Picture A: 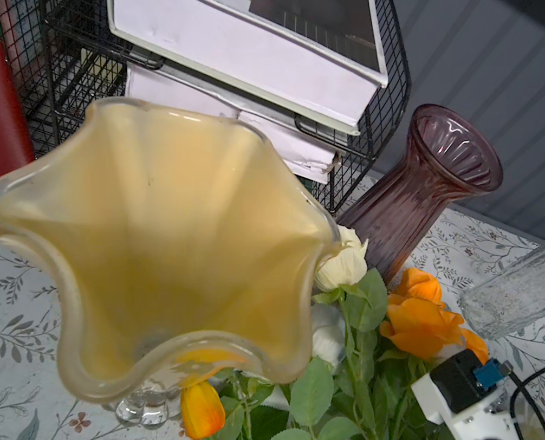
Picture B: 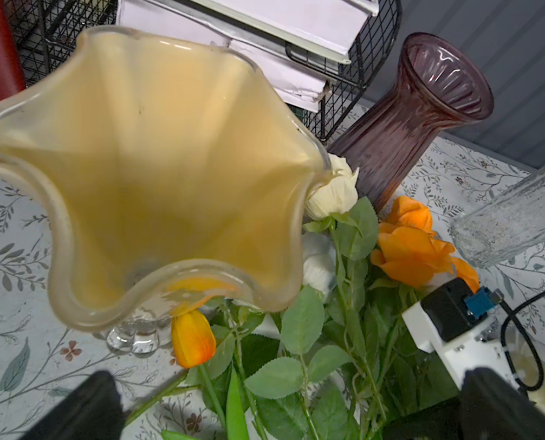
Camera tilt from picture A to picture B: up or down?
Down
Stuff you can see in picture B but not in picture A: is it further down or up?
Down
